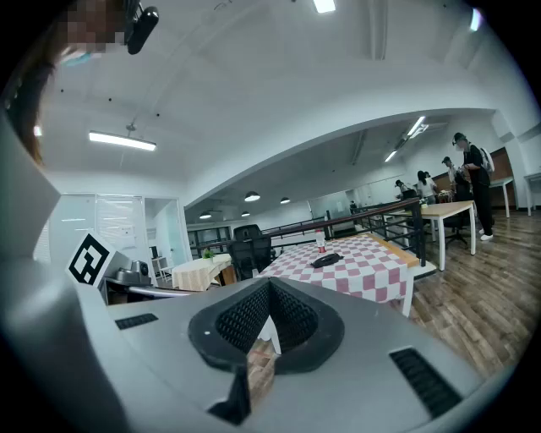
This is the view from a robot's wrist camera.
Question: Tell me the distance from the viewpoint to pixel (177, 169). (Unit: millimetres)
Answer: 3146

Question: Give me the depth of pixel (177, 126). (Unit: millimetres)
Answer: 2023

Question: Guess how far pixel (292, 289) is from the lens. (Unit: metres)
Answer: 0.082

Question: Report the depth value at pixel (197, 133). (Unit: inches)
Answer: 94.7

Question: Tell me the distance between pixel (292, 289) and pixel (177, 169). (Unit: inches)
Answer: 171.0

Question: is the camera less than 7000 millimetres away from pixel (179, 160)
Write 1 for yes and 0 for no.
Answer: 1

